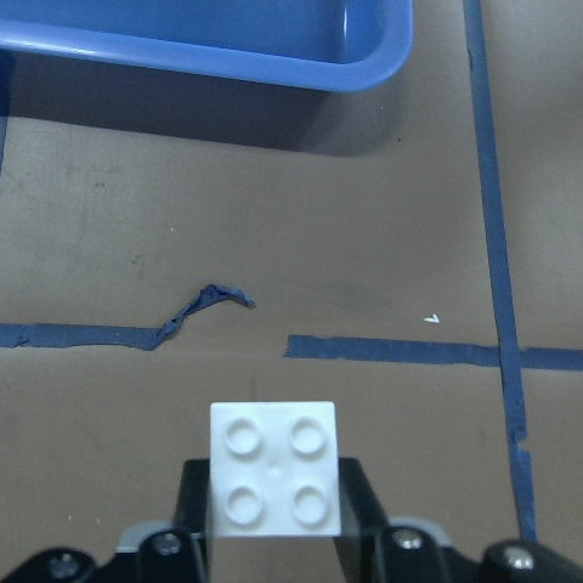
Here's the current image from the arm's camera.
the white block at pixel 273,450_width	1.2 inches
proximity winner the white block at pixel 273,450 vs the blue tray at pixel 330,45	the white block
the blue tray at pixel 330,45 → the white block at pixel 273,450 length	9.0 inches
